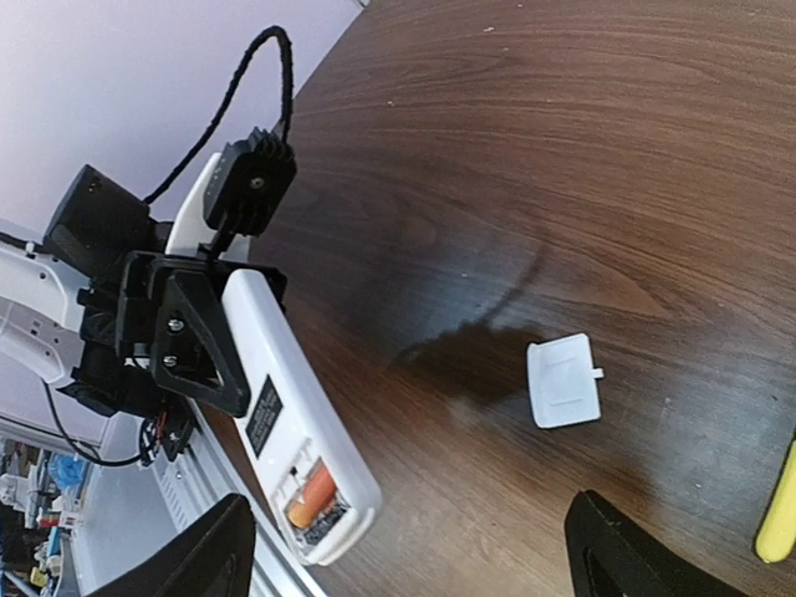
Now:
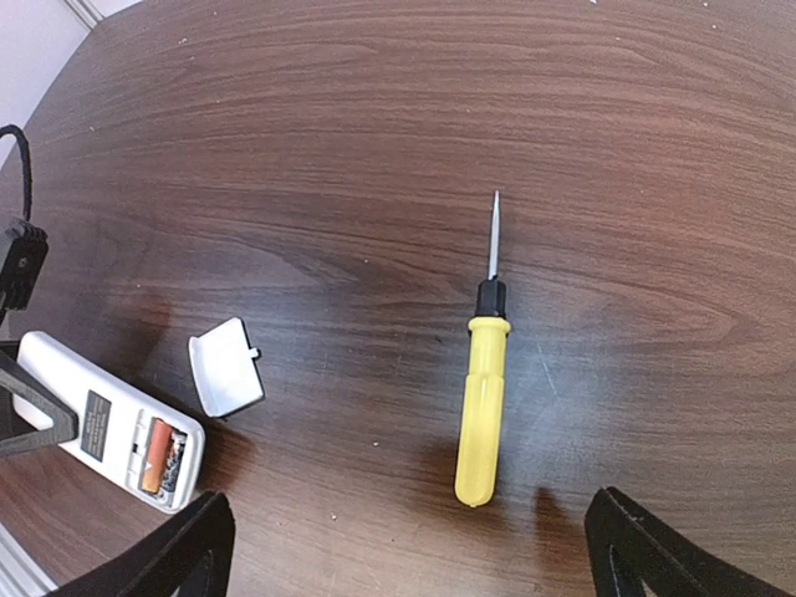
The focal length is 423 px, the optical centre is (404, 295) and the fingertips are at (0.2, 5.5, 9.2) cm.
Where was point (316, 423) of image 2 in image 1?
[649, 455]
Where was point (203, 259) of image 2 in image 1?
[547, 265]
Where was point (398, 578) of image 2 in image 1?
out of view
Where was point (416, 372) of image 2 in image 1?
[750, 425]
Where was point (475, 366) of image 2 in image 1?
out of view
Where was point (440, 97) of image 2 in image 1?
[785, 145]
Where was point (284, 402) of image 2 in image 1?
[620, 428]
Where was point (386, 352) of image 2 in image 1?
[728, 400]
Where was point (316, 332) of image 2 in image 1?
[663, 366]
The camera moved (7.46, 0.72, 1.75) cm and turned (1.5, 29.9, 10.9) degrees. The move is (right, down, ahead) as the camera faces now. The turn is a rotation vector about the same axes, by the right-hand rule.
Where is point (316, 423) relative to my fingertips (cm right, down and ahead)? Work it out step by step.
In image 1: (649, 455)
Lens distortion: too large to triangulate
Depth by eye ≈ 19.9 cm
Right of the camera ≈ -4.3 cm
Down from the camera ≈ 6.3 cm
From the fingertips = (right, down, depth) - fingertips = (-4.3, 6.3, 19.9) - (0.2, 5.5, 9.2) = (-4.5, 0.8, 10.7) cm
Between the fingers? no
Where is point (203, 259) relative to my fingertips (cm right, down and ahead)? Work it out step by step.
In image 1: (547, 265)
Lens distortion: too large to triangulate
Depth by eye ≈ 24.8 cm
Right of the camera ≈ -12.8 cm
Down from the camera ≈ -2.3 cm
From the fingertips = (right, down, depth) - fingertips = (-12.8, -2.3, 24.8) - (0.2, 5.5, 9.2) = (-13.0, -7.8, 15.6) cm
Between the fingers? no
